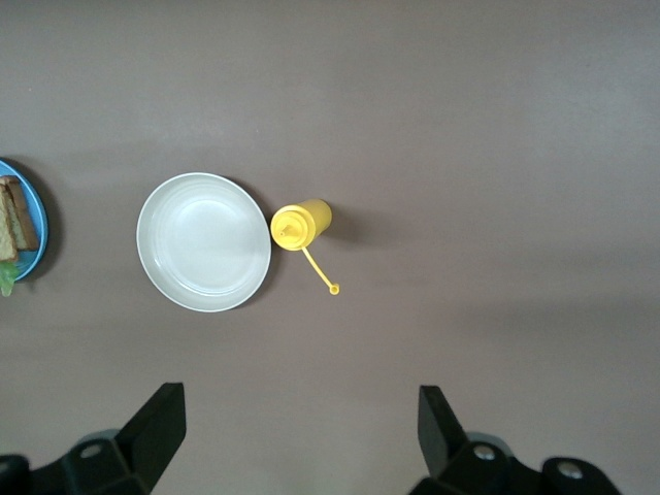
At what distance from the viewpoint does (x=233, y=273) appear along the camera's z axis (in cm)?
58.1

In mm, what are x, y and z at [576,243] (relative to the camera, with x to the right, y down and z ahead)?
(315, -7, 510)

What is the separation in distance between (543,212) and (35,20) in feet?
2.423

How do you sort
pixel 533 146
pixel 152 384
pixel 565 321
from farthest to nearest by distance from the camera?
pixel 152 384
pixel 565 321
pixel 533 146

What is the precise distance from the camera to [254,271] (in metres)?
0.568

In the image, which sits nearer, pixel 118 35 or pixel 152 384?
pixel 118 35

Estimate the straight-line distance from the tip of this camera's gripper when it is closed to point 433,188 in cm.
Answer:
40.9

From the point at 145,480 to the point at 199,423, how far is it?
0.593 meters

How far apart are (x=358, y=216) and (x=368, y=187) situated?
1.62 inches

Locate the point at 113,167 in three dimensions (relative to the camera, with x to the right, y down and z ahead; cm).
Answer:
(-32.0, -11.9, 58.0)

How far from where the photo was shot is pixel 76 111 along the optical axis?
1.873 feet

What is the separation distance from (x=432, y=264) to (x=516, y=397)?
228 mm

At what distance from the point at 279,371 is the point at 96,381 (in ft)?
1.047

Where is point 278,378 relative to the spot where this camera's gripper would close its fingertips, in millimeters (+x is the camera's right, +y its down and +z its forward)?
(-71, 139, 445)

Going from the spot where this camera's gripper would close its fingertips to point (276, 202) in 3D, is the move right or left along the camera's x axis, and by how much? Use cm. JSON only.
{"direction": "left", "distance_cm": 6.6}

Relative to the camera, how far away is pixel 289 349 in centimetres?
59.7

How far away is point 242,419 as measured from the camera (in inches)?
24.90

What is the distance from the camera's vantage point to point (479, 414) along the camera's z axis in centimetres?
57.4

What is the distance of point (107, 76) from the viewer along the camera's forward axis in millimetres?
554

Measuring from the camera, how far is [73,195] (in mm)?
598

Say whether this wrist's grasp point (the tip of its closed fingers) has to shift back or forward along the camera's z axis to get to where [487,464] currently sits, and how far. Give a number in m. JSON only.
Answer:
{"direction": "back", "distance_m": 0.065}

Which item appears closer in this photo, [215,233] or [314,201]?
[314,201]

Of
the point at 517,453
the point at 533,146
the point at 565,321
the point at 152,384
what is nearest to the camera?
the point at 533,146

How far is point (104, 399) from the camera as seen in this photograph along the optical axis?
0.663 metres

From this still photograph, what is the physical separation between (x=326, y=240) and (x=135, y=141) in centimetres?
30.8

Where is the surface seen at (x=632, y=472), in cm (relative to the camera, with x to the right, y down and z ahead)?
(42.3, 31.5, 55.9)
